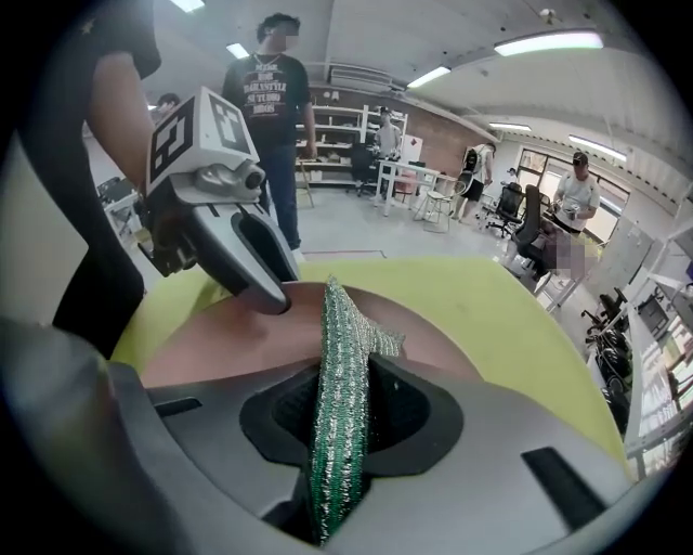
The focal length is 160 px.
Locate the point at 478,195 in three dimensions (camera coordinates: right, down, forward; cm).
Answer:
(220.5, -143.1, 234.0)

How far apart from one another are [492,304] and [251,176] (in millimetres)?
333

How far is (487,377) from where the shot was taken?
119 millimetres

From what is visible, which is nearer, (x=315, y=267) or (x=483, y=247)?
(x=315, y=267)

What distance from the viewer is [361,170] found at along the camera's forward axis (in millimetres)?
3404

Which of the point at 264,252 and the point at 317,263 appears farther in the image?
the point at 317,263

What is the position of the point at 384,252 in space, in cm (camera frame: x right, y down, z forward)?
(32.9, -25.6, 174.0)

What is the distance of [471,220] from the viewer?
308.1 centimetres

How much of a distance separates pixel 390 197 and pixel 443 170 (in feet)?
11.07

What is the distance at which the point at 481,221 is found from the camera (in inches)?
121.12

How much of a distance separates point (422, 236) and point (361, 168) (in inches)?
96.25

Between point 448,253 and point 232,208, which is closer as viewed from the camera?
point 232,208

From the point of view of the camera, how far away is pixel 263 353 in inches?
5.07

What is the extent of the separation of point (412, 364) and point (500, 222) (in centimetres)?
478.8

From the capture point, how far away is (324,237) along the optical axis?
188.3 centimetres

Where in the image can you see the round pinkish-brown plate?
(218, 336)

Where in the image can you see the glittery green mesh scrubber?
(340, 370)

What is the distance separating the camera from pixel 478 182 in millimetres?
2210

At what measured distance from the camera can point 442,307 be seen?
0.617 ft
